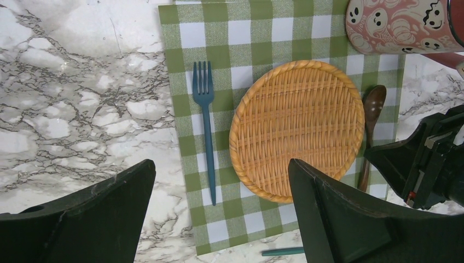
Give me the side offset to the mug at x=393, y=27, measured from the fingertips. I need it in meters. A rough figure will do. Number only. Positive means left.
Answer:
-0.16
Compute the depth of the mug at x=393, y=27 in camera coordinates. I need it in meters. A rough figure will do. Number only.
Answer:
0.22
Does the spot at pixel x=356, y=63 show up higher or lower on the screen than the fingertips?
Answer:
higher
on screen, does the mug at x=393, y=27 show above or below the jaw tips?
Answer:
above
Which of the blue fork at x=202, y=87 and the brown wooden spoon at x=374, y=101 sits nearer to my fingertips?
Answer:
blue fork
